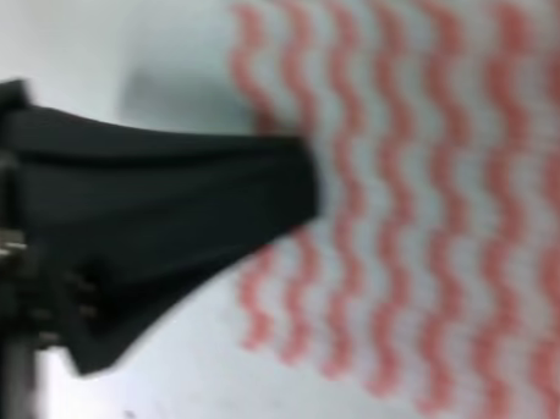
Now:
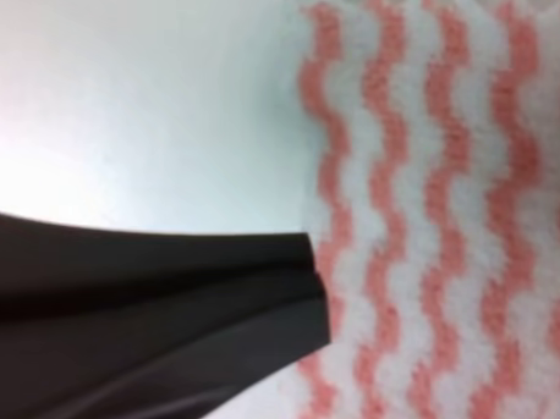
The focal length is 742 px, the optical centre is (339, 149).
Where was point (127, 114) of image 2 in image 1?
[98, 101]
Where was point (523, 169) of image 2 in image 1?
[402, 129]
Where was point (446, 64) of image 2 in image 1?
[345, 50]
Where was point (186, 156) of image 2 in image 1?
hidden
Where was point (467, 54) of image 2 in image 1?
[360, 42]
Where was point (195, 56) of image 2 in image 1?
[153, 51]
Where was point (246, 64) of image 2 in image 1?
[194, 56]
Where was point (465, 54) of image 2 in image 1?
[358, 42]
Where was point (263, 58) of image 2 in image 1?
[207, 50]
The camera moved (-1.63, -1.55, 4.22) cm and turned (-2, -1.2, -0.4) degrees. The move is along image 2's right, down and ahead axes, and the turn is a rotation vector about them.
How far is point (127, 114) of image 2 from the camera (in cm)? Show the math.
Match in image 1: (98, 101)
Lens distortion: small
Without the rotation = (98, 101) rotated by (2, 1.2, 0.4) degrees = (115, 74)
Shift in y = 74 - 114 = -40 px
Pixels from centre = 74 - 149 = -75 px
Depth = (focal length * move down - pixels from centre * move ahead) / shift = (742 * (-1.55) - (-75) * 4.22) / (-40) = (-1150.1 - (-316.5)) / (-40) = -833.6 / (-40) = 20.8 cm
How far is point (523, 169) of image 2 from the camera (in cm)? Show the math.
Match in image 1: (402, 129)
Lens distortion: small
Without the rotation = (402, 129) rotated by (2, 1.2, 0.4) degrees = (418, 103)
Shift in x = 418 - 523 = -105 px
Pixels from centre = 418 - 339 = 79 px
Depth = (focal length * move right - pixels from centre * move ahead) / shift = (742 * (-1.63) - 79 * 4.22) / (-105) = (-1209.46 - 333.38) / (-105) = -1542.84 / (-105) = 14.7 cm
